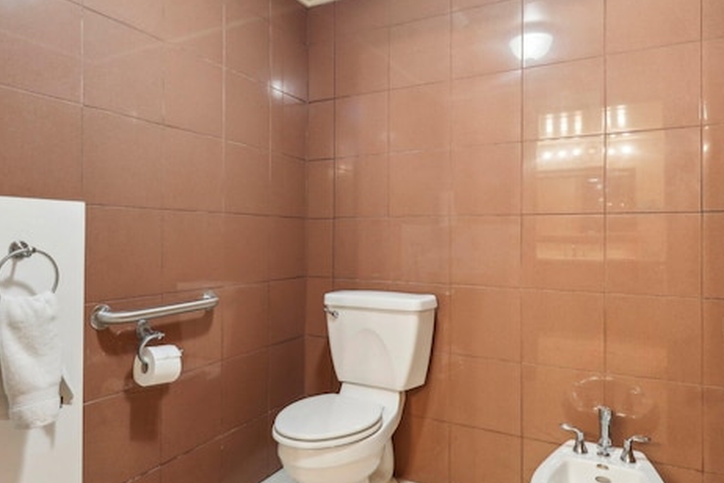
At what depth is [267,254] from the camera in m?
2.17

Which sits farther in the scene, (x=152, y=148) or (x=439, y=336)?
(x=439, y=336)

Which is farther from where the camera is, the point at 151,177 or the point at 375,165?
the point at 375,165

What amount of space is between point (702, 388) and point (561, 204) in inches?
29.8

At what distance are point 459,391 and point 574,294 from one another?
600 mm

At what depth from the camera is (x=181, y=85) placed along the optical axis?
1709 millimetres

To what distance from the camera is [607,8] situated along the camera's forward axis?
6.16 feet

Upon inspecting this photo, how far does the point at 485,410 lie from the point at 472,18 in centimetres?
160

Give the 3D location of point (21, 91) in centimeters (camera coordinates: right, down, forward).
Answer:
(-90, -39, 123)

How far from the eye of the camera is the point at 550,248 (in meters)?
1.96

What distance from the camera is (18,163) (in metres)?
1.23

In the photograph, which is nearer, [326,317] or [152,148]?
[152,148]

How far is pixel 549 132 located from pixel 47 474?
6.55ft

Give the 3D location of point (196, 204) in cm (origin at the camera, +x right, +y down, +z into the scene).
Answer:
(-62, -14, 179)

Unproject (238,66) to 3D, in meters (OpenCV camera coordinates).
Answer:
(-0.51, -0.72, 1.98)

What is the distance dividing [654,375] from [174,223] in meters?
1.76

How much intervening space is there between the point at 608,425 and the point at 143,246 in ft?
5.60

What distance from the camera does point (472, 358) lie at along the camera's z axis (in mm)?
2088

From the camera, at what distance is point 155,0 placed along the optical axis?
5.26ft

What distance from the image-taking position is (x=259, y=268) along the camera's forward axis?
6.97 feet

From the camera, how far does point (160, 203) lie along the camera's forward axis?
64.5 inches
